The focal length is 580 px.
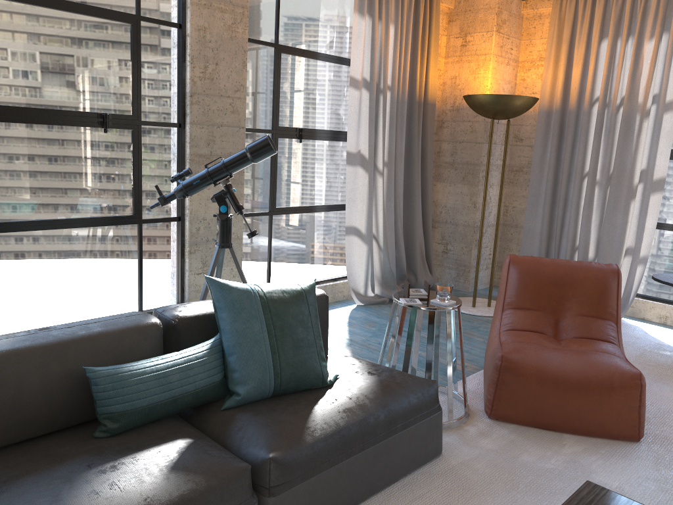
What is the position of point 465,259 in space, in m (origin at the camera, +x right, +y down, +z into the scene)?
(1.27, 0.07, 5.74)

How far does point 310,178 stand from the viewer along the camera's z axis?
4.79m

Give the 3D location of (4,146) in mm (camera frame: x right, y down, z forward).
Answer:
(-1788, -572, 3142)

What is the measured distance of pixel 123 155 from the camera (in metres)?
3.63

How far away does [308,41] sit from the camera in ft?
14.9

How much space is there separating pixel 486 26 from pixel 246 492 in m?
4.80

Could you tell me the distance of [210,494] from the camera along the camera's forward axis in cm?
175

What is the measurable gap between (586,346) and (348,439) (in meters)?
1.69

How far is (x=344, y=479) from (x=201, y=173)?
194 centimetres

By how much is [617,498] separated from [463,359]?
1282mm

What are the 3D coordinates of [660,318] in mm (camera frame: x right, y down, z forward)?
(2803, 571, 5037)

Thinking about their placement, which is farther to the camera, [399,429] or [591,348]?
[591,348]

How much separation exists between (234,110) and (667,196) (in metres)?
3.68

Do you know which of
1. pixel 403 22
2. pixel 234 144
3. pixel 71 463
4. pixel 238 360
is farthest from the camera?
pixel 403 22

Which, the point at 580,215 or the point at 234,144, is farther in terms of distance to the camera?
the point at 580,215

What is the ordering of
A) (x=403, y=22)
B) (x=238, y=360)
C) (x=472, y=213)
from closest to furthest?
(x=238, y=360), (x=403, y=22), (x=472, y=213)

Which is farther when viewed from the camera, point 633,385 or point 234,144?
point 234,144

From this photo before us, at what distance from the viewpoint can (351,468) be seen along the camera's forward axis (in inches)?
86.4

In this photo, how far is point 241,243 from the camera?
14.1 ft

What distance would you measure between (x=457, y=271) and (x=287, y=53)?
2720 mm

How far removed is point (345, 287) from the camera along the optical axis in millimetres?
5220

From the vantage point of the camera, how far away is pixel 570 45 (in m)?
5.18

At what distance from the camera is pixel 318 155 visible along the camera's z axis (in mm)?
4811
